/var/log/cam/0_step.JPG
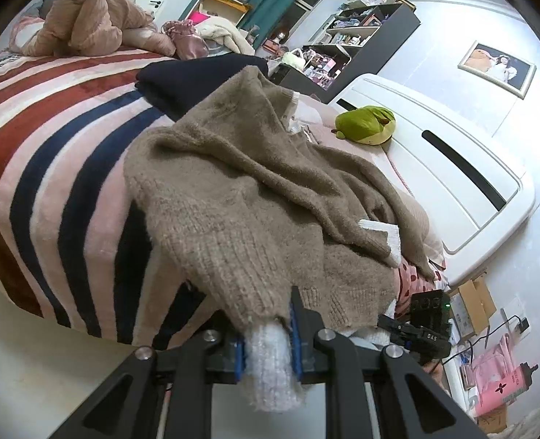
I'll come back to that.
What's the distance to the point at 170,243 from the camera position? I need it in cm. The point at 170,243 sits about 9.9cm away.
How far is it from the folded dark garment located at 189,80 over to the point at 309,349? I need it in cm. My estimate is 43.3cm.
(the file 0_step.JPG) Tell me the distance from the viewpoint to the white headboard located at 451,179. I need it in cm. I'd estimate 66.4cm.
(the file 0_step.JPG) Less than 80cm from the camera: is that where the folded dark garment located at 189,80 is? yes
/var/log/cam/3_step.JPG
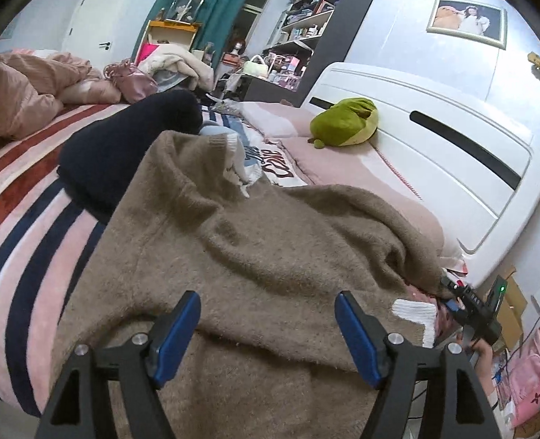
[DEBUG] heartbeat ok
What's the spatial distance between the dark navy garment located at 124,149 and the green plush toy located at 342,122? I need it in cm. They're about 69.5cm apart.
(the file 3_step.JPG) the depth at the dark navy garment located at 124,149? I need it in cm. That's 25.1cm.
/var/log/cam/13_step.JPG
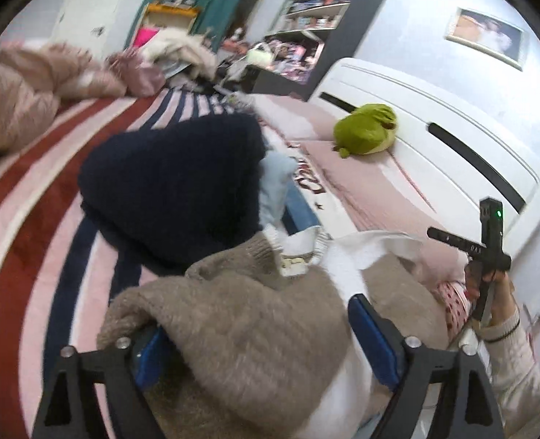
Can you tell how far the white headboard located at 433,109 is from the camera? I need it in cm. Around 69.7cm.
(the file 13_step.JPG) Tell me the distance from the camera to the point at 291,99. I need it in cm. Estimated at 126.1cm.
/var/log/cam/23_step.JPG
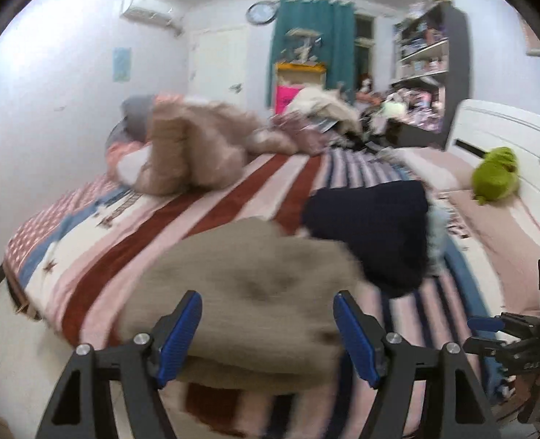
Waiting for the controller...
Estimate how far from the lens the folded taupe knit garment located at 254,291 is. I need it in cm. I'd say 20.4cm.
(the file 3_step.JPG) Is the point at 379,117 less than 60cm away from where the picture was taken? no
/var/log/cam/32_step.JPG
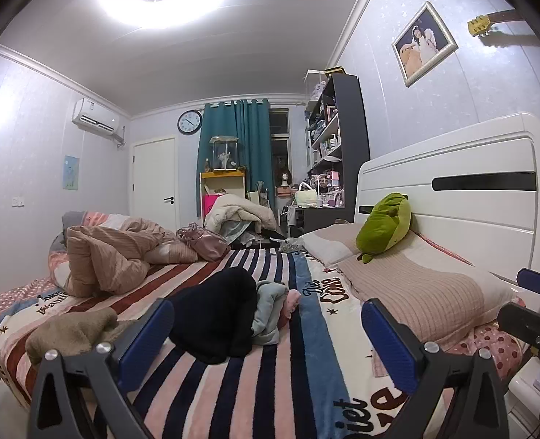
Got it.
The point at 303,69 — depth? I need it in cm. Close to 249.1cm.
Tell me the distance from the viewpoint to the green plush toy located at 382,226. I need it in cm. Maybe 81.2cm.
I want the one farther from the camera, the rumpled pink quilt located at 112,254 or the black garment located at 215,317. That's the rumpled pink quilt.
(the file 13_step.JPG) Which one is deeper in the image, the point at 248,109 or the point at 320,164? The point at 248,109 sits farther back.
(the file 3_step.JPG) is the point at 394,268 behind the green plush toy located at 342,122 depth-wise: no
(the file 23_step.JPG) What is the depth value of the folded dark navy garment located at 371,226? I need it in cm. It's 37.9cm away.
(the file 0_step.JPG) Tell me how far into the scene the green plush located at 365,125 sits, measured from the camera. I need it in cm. Approximately 80.9cm.
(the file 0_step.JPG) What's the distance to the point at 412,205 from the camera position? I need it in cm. It's about 54.6cm away.
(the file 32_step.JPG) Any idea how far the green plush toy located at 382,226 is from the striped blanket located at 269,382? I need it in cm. Approximately 71.6cm.
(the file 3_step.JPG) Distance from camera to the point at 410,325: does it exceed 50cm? no
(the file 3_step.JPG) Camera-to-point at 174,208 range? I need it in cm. Its depth is about 24.7cm.
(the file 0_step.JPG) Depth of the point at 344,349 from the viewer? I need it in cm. It's 6.6cm away.
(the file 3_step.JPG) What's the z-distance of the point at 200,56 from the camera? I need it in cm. About 209.1cm from the camera.
